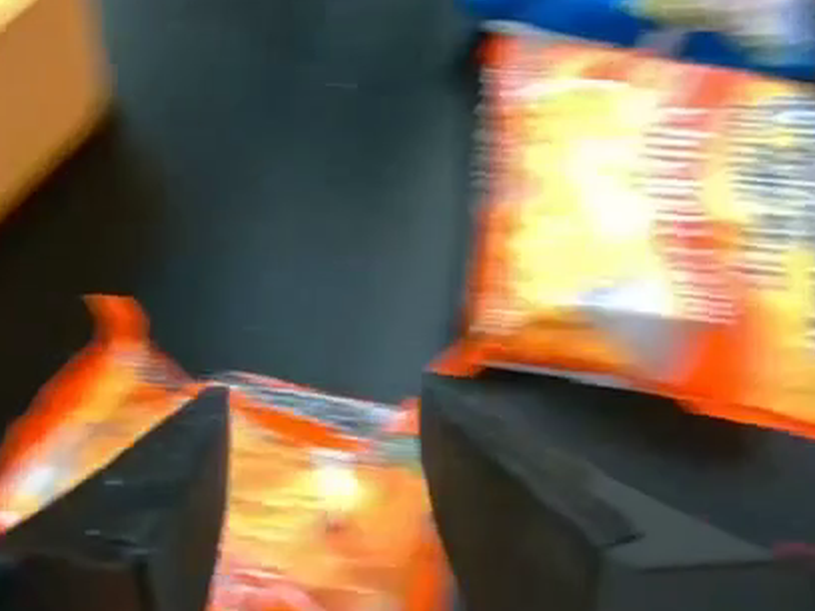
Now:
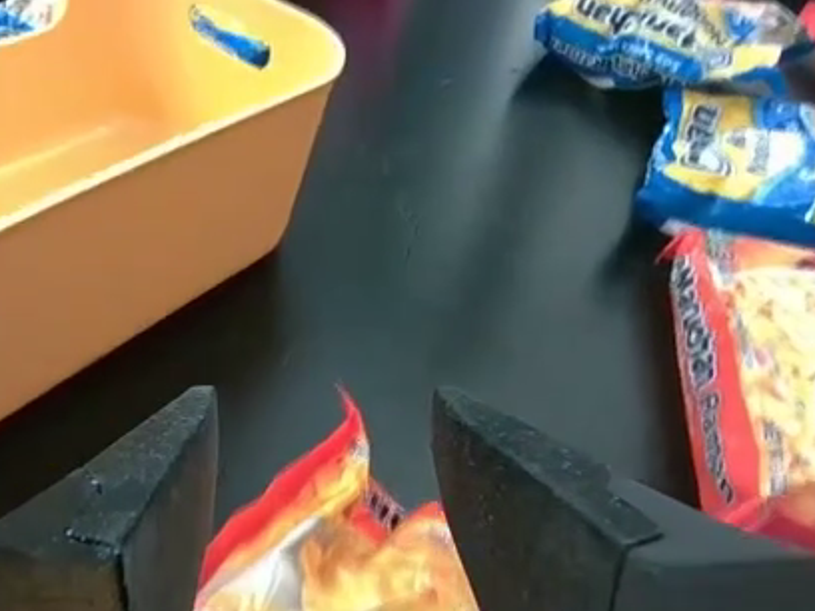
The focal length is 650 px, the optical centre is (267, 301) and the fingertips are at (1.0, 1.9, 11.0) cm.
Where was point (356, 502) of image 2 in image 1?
[140, 389]
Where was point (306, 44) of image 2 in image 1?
out of view
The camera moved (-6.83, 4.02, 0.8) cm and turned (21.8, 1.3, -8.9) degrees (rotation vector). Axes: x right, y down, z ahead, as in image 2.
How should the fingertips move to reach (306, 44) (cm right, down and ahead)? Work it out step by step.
Same point in image 1: out of view, so can't triangulate
Estimated depth ≈ 22.3 cm
Right of the camera = (x - centre x) × depth / focal length = (306 - 267) × 22.3 / 650 = 1.3 cm
Down from the camera = (y - centre y) × depth / focal length = (44 - 301) × 22.3 / 650 = -8.8 cm
From the fingertips = (right, down, depth) - fingertips = (1.3, -8.8, 22.3) - (1.0, 1.9, 11.0) = (0.3, -10.7, 11.3) cm
If I closed now, would that point be between the fingertips? no
